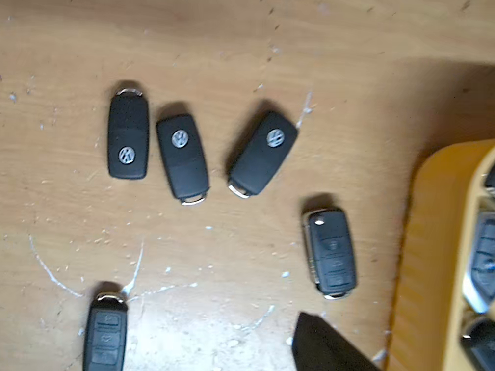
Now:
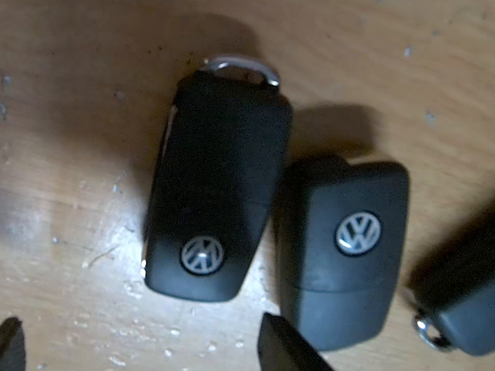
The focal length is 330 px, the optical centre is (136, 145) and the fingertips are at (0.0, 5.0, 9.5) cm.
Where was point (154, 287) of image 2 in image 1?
[112, 174]
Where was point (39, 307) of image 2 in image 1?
[69, 205]
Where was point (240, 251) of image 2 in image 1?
[141, 152]
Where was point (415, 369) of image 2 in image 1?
[249, 221]
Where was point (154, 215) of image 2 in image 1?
[108, 143]
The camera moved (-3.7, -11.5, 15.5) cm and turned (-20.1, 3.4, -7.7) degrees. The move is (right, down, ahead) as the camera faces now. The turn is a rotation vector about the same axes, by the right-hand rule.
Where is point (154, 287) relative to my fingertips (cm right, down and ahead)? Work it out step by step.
Same point in image 1: (112, 174)
Lens distortion: small
Without the rotation = (112, 174) rotated by (20.1, -3.4, 7.7) degrees = (95, 51)
Disparity in y = 51 - 287 = -236 px
Pixels from centre = 51 - 145 = -94 px
Depth = (focal length * move down - pixels from centre * move ahead) / disparity = (330 * (-11.5) - (-94) * 15.5) / (-236) = (-3795 - (-1457)) / (-236) = -2338 / (-236) = 9.9 cm
Right of the camera: about 0.5 cm
Down from the camera: about 4.0 cm
Offset = (right, down, depth) - fingertips = (0.5, 4.0, 9.9) - (0.0, 5.0, 9.5) = (0.5, -1.0, 0.4) cm
Between the fingers? maybe
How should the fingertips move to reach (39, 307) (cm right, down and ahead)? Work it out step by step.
Same point in image 1: (69, 205)
Lens distortion: small
Without the rotation = (69, 205) rotated by (20.1, -3.4, 7.7) degrees = (48, 77)
Disparity in y = 77 - 307 = -230 px
Pixels from centre = 77 - 145 = -68 px
Depth = (focal length * move down - pixels from centre * move ahead) / disparity = (330 * (-11.5) - (-68) * 15.5) / (-230) = (-3795 - (-1054)) / (-230) = -2741 / (-230) = 11.9 cm
Right of the camera: about -3.5 cm
Down from the camera: about 5.6 cm
Offset = (right, down, depth) - fingertips = (-3.5, 5.6, 11.9) - (0.0, 5.0, 9.5) = (-3.5, 0.6, 2.4) cm
Between the fingers? no
